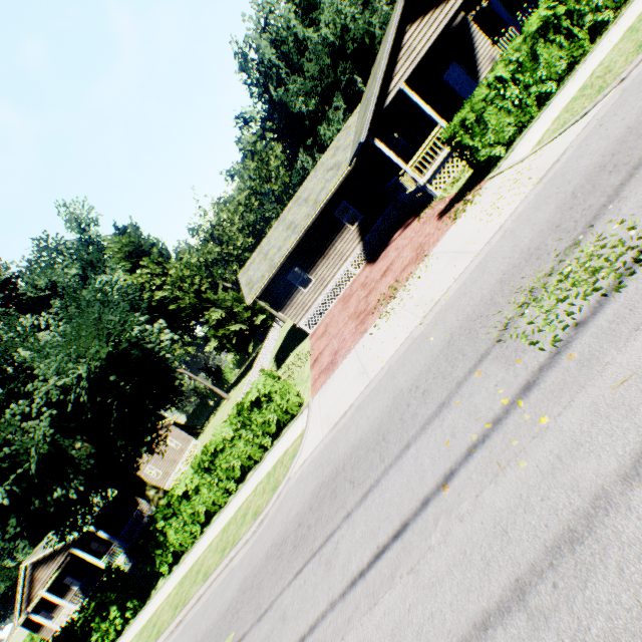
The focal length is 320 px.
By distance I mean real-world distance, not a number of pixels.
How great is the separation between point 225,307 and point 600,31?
4181 cm

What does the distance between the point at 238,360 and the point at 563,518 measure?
2819 inches

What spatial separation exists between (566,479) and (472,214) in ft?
28.3

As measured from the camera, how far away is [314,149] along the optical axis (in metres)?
50.5

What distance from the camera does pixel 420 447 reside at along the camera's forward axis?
210 inches

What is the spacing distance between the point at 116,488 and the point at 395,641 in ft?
49.4

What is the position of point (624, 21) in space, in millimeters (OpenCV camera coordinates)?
(8692, -8578, 9195)

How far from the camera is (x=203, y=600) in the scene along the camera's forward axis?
9.09 metres

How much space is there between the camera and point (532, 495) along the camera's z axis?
3410 mm

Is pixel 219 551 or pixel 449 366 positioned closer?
pixel 449 366

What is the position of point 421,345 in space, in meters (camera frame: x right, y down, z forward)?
(2.36, 0.57, 7.50)

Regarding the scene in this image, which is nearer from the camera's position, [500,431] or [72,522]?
[500,431]

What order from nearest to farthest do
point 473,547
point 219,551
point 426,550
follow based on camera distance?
point 473,547 < point 426,550 < point 219,551

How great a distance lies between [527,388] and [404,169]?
13558 mm

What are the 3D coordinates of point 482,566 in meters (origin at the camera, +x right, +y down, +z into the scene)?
(1.70, 2.59, 3.38)

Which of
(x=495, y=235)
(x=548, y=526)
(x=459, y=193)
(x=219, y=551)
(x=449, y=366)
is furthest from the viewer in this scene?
(x=459, y=193)

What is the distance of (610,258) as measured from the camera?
14.7 feet

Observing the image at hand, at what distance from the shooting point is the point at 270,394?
12242 millimetres

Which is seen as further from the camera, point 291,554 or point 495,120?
point 495,120

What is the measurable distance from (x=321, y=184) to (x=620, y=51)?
14.9m

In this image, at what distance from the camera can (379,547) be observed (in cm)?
474

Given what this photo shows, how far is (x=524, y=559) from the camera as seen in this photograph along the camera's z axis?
3.10 m

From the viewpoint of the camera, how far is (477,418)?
468 cm
